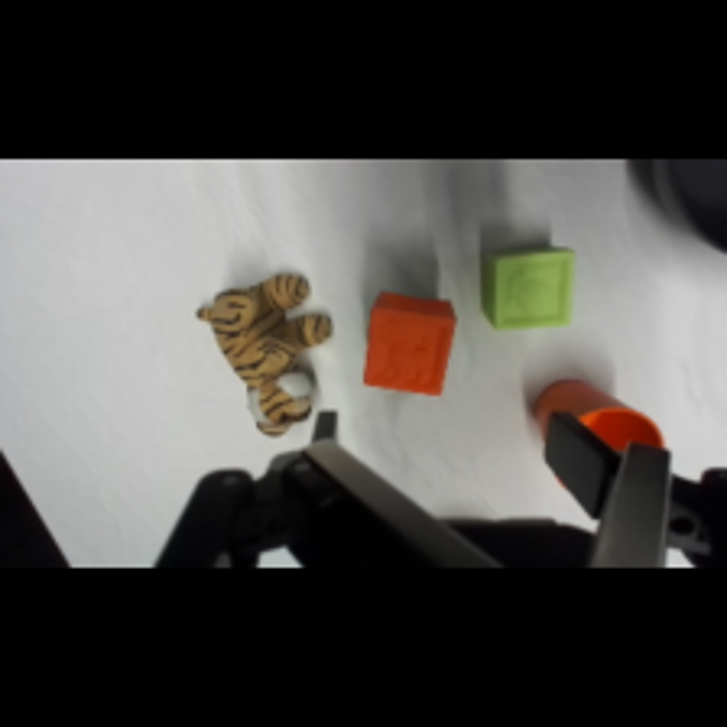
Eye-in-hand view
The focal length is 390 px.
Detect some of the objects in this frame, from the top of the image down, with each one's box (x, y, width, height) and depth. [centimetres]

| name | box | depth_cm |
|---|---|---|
| green block | [484, 250, 90, 81] | 28.8 |
| tiger plush toy | [198, 276, 133, 159] | 31.7 |
| red block | [364, 292, 94, 104] | 29.4 |
| orange cup | [536, 380, 129, 71] | 33.6 |

